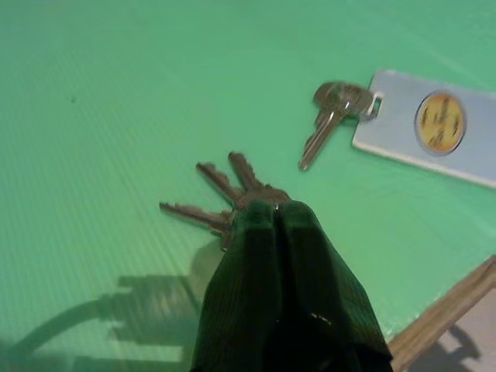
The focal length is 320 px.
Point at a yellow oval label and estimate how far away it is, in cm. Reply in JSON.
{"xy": [438, 125], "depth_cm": 14.9}
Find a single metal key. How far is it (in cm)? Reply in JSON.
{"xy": [330, 116], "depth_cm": 15.4}
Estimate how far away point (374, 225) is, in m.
0.129
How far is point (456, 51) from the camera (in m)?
0.172
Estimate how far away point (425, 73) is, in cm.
16.6
